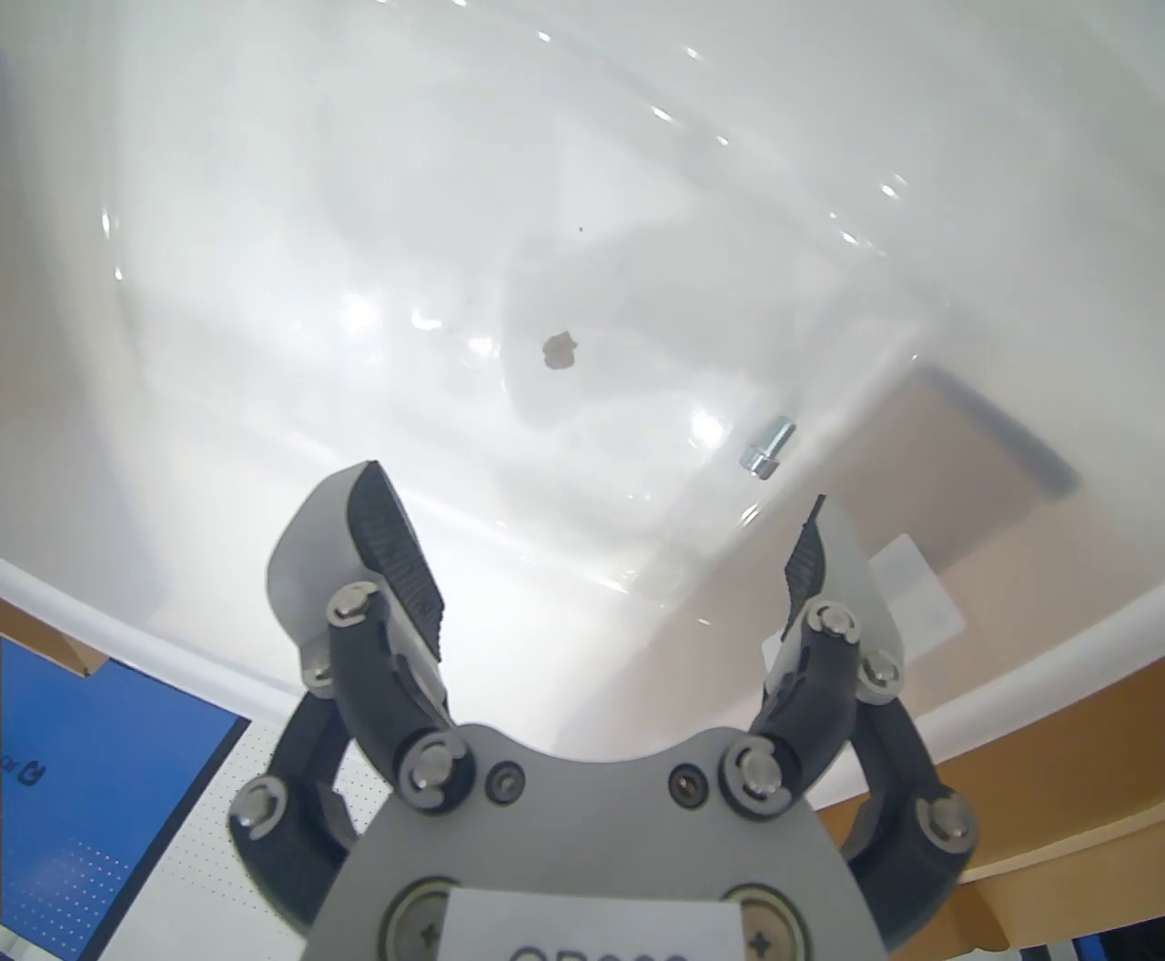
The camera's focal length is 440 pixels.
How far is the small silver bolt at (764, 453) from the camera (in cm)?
16.0
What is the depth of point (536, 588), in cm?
21.9
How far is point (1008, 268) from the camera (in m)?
0.12
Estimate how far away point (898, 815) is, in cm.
6.7
